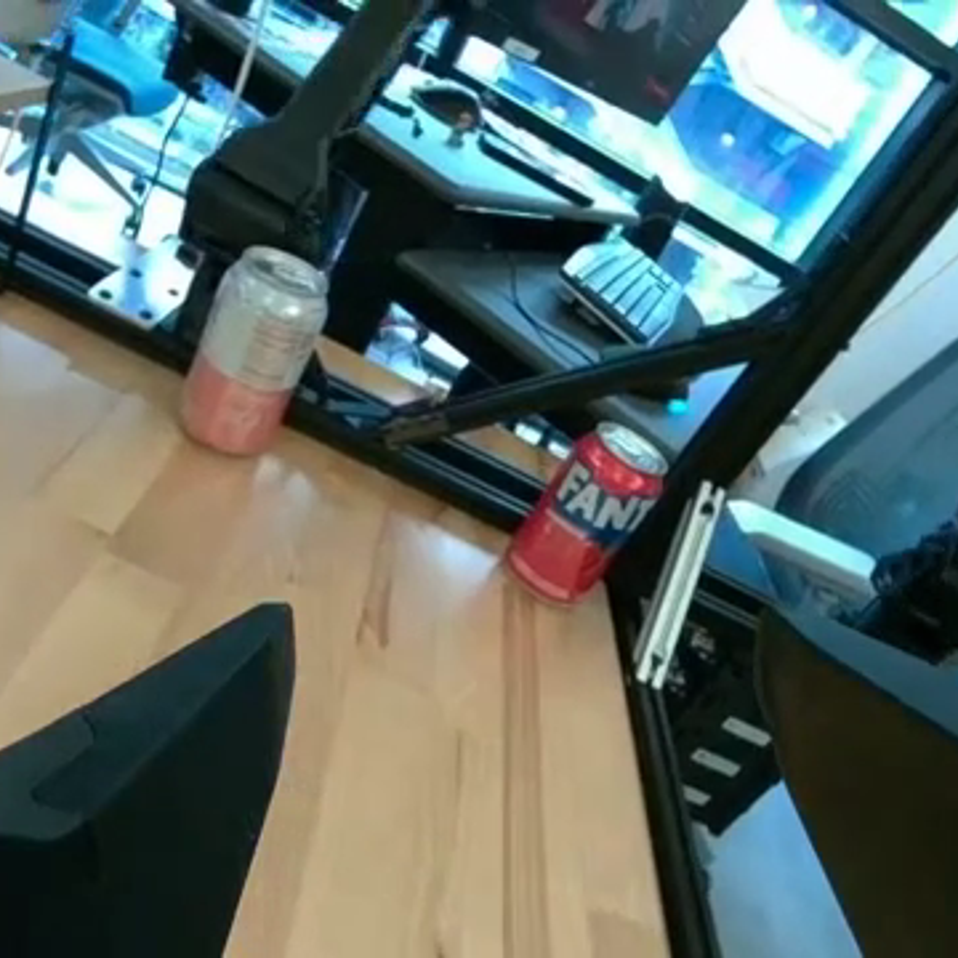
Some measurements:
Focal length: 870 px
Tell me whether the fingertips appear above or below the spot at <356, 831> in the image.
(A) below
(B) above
B
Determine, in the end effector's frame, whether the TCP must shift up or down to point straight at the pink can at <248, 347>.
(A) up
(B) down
B
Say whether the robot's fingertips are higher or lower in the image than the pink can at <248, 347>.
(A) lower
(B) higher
A
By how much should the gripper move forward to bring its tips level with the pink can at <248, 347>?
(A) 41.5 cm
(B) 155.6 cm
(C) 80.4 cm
A
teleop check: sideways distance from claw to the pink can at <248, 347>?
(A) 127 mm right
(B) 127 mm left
B
